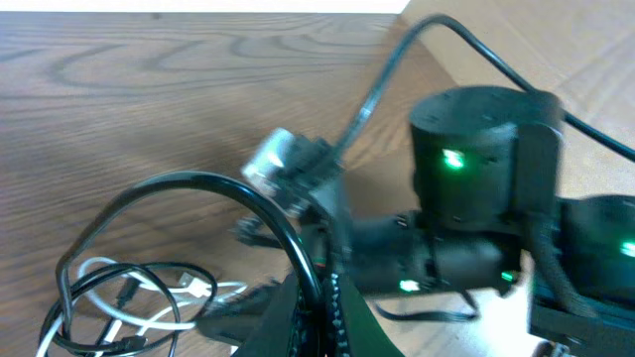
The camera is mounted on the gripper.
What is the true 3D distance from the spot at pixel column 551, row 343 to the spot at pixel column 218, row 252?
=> 29.4 centimetres.
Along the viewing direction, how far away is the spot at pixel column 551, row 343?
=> 16.4 centimetres.
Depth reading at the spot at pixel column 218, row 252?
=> 34.8 centimetres.
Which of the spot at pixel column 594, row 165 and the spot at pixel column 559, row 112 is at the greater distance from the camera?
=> The spot at pixel column 594, row 165.
